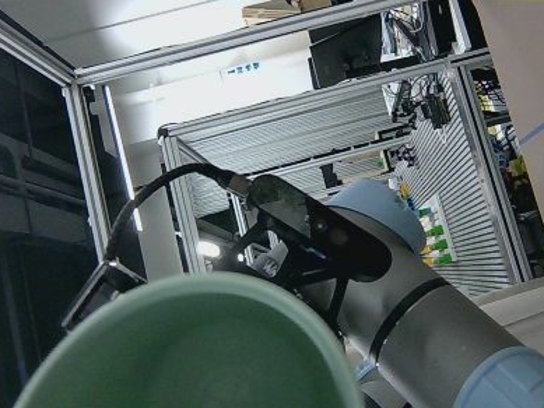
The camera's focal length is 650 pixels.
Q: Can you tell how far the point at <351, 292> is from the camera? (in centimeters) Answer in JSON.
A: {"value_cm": 40.3}
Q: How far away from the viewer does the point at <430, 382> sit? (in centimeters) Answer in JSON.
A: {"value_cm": 35.8}
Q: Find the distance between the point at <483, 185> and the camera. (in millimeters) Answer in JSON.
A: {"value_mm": 1916}
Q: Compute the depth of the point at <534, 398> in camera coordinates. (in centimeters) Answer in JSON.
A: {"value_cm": 32.4}
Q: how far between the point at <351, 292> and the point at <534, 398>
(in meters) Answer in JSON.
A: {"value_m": 0.124}
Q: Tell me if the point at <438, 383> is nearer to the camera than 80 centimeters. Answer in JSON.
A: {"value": true}
